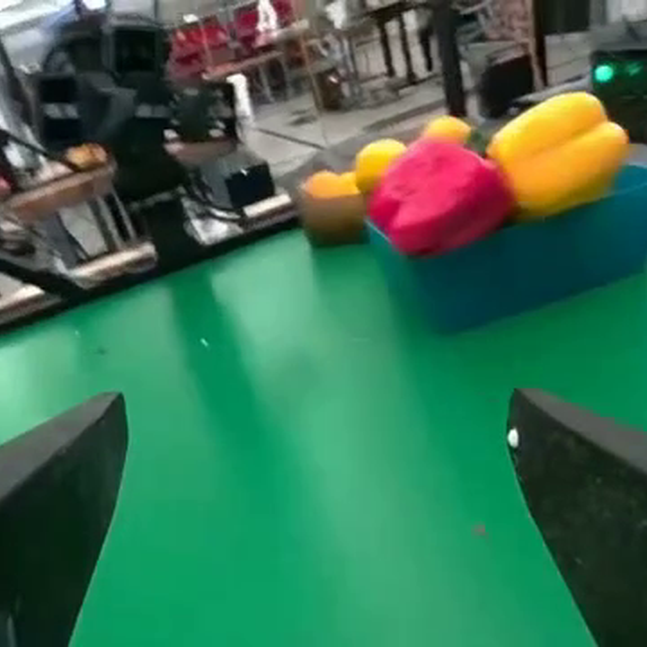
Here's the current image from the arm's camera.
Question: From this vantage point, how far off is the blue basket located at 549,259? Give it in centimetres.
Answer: 41.7 centimetres

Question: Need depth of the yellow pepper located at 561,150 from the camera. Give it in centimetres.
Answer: 38.5 centimetres

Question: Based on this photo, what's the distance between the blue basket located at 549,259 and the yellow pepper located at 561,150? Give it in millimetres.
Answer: 77 millimetres

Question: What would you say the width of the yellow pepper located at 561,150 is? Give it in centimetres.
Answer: 8.1 centimetres

